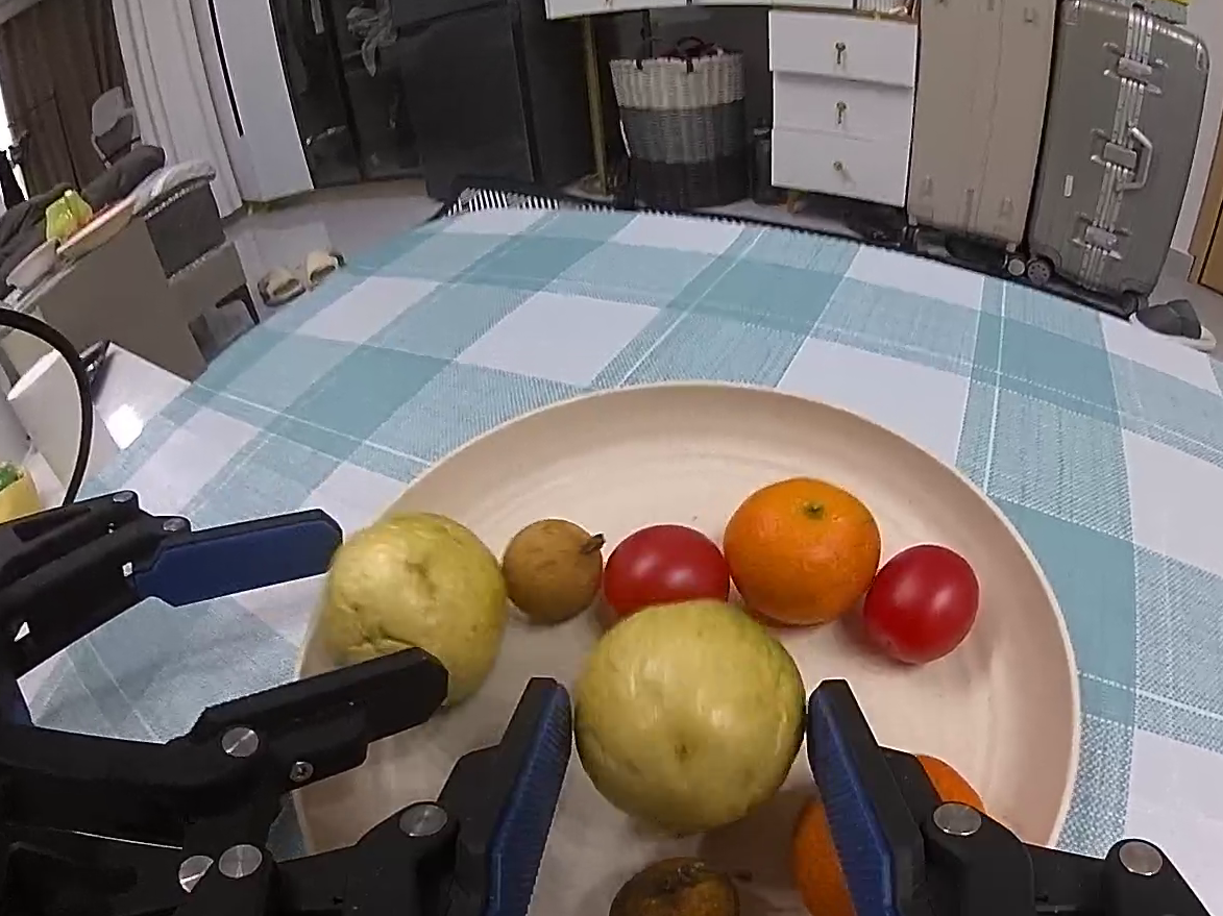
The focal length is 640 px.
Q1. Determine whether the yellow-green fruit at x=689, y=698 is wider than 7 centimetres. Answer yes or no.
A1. No.

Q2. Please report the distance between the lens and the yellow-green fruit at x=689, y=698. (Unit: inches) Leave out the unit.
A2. 4

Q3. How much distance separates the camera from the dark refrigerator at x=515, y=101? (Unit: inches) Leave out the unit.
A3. 58

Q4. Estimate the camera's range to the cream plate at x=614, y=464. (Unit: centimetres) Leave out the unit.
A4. 22

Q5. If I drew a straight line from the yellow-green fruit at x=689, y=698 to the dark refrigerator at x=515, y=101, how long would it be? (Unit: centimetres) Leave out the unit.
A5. 195

